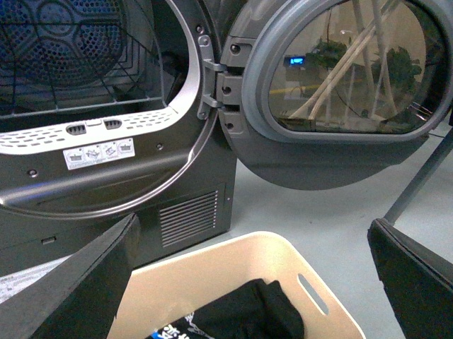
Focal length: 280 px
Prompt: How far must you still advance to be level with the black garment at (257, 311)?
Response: Roughly 19.6 cm

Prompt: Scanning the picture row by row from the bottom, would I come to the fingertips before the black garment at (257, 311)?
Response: No

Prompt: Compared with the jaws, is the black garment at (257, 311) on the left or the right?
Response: Right

